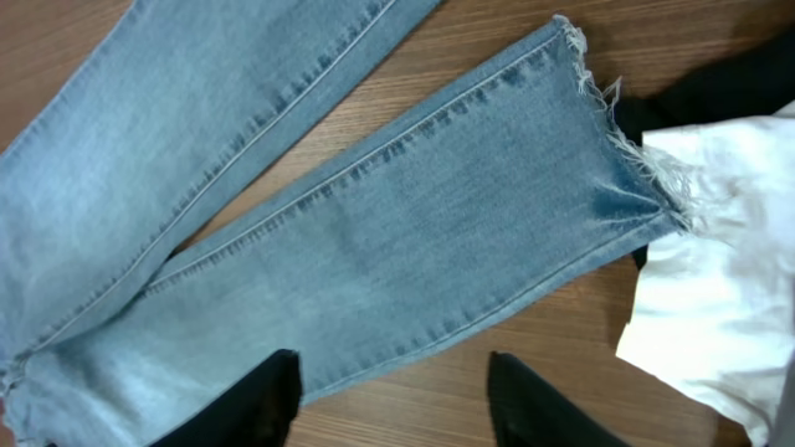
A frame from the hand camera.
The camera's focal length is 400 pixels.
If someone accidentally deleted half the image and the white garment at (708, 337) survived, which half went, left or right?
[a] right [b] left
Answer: b
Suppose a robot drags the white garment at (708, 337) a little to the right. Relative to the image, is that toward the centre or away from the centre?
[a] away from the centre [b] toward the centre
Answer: a
